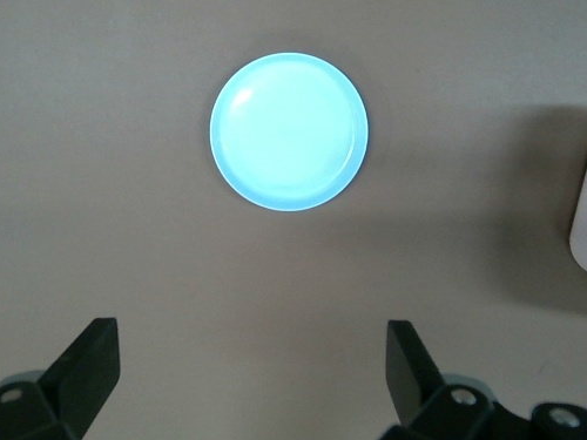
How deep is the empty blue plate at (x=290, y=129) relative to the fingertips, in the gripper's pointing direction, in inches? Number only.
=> 15.3
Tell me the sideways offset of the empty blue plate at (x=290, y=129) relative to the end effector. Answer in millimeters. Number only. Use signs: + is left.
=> -21
